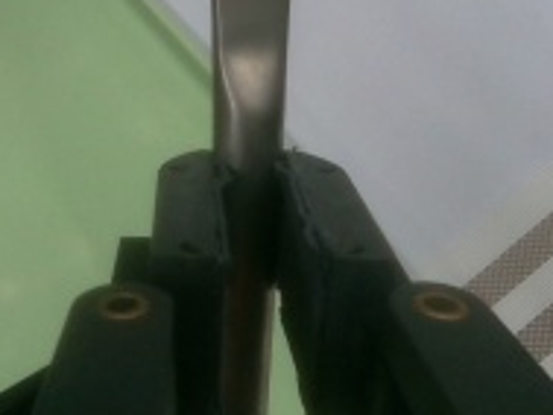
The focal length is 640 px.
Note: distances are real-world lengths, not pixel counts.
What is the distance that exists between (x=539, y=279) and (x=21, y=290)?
0.636ft

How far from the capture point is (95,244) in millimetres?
252

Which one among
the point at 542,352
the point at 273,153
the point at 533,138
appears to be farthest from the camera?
the point at 533,138

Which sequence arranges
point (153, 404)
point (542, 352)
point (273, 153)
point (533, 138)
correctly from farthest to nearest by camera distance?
point (533, 138) > point (542, 352) > point (273, 153) > point (153, 404)

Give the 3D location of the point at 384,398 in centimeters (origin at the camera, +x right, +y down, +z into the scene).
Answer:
(1.1, 2.0, 7.2)

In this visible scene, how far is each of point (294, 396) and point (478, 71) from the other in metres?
0.152

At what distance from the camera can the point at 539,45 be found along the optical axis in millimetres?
277

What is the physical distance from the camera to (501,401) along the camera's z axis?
58 millimetres

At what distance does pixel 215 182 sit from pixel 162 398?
0.033 meters

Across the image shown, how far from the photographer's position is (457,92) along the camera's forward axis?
0.890 feet

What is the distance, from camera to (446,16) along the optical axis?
0.285m

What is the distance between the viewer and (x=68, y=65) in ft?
0.924

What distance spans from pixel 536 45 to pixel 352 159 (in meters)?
0.093

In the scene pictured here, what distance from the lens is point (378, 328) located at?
0.241ft

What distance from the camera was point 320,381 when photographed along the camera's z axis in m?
0.076

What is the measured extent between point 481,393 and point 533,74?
24.1 centimetres

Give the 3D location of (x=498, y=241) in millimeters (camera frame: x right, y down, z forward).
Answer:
(80, 12, 248)

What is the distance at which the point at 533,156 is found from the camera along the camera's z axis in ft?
0.852

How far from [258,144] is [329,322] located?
0.93 inches

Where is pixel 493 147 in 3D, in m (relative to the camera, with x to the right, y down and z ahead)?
(0.084, -0.024, 0.262)

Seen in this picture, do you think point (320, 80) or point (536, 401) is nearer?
point (536, 401)

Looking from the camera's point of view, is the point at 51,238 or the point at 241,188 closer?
the point at 241,188

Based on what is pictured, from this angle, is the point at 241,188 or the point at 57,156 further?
the point at 57,156
